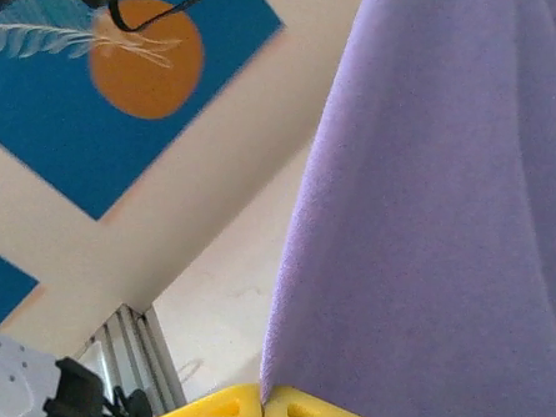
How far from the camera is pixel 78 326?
76.1cm

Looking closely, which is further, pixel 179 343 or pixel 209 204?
pixel 209 204

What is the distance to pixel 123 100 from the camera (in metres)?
0.688

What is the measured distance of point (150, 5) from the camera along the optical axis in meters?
0.669

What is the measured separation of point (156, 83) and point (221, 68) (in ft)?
0.329

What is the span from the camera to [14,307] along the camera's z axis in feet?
2.315

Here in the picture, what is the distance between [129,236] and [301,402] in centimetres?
70.9

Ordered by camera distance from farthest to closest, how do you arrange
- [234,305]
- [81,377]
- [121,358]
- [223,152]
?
1. [223,152]
2. [121,358]
3. [234,305]
4. [81,377]

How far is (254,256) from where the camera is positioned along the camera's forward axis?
2.091 feet

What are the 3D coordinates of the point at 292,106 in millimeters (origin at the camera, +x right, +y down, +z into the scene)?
(24, -164, 804)

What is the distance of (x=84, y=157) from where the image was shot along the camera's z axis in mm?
686

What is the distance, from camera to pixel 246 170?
80.1 centimetres

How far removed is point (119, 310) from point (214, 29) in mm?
456

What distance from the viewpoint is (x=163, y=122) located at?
2.368ft

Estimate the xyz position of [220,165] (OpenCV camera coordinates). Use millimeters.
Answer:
(-91, -68, 780)

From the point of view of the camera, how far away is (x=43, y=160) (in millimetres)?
663

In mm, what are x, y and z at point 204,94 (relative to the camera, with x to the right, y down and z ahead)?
(-110, -170, 736)

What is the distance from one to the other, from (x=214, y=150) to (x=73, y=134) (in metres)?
0.208

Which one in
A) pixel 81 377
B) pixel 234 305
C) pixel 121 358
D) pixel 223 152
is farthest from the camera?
pixel 223 152

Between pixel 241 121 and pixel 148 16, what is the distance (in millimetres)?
201

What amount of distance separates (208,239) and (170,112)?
0.214 m

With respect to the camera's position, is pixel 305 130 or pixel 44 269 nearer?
pixel 44 269
